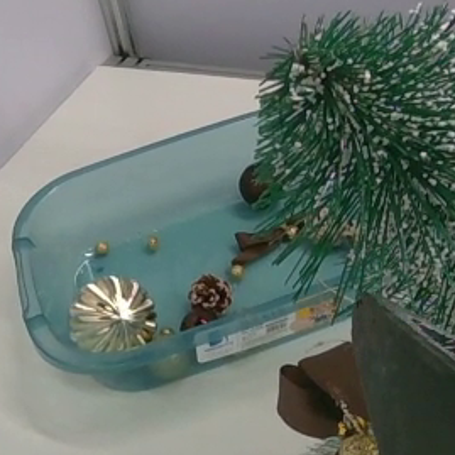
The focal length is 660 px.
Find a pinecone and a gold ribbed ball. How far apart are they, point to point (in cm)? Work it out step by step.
Pinecone: at (210, 296), depth ~ 58.9 cm
Gold ribbed ball: at (115, 312), depth ~ 55.6 cm
Gap across the image ~ 8.2 cm
Depth gap = 58.9 - 55.6 = 3.3 cm
Total distance = sqrt(gap across the image**2 + depth gap**2) = sqrt(8.2**2 + 3.3**2) = 8.8 cm
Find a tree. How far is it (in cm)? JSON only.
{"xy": [435, 176], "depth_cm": 14.1}
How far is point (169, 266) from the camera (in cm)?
66.4
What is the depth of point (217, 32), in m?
0.96
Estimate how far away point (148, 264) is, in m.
0.67
